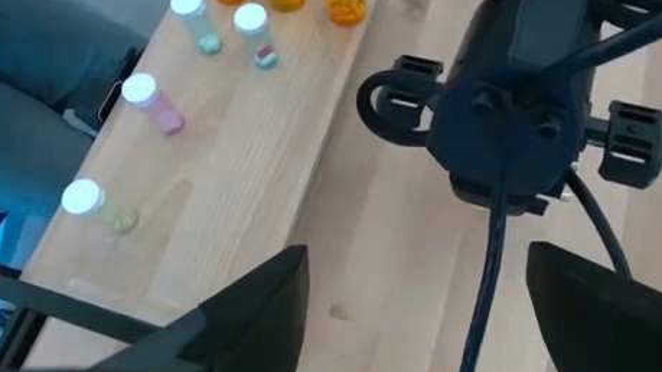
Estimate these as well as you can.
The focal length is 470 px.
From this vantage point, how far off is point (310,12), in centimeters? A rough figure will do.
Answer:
47 cm
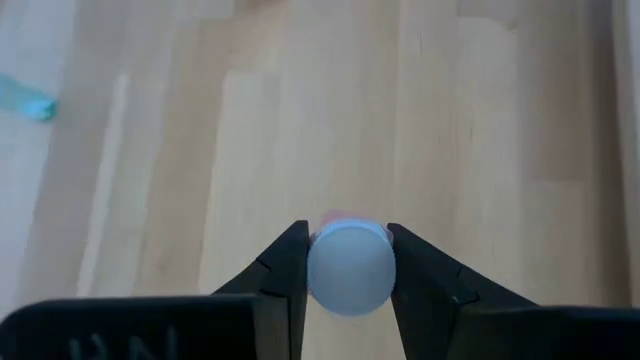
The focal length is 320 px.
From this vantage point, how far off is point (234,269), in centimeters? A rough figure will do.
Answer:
24 cm
